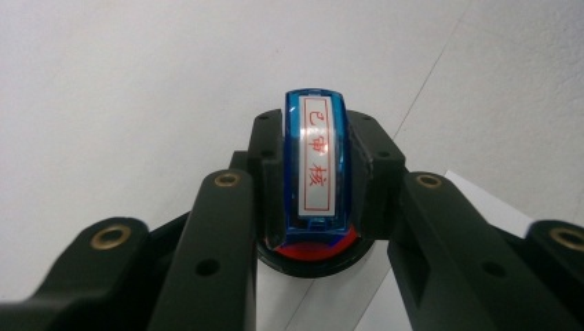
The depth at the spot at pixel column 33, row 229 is 150 mm.
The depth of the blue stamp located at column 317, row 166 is 96 mm.
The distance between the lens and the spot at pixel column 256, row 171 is 86 mm.
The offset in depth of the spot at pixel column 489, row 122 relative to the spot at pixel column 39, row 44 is -31 mm.
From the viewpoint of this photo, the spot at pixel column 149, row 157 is 162 mm away.
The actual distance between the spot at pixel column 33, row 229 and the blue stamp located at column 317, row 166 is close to 152 mm.
